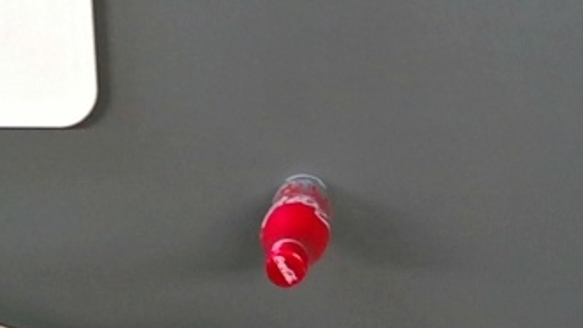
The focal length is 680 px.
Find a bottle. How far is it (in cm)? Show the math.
Location: (297, 221)
Endpoints: (260, 231), (329, 231)
Size in pixels = 329 - 260 = 69 px
Real size ~ 5.1 cm
Distance from the camera = focal length * real size / size in pixels = 680 * 5.1 / 69 = 50.3 cm
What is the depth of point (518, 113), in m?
0.611
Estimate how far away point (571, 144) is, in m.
0.618
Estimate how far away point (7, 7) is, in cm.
57.4
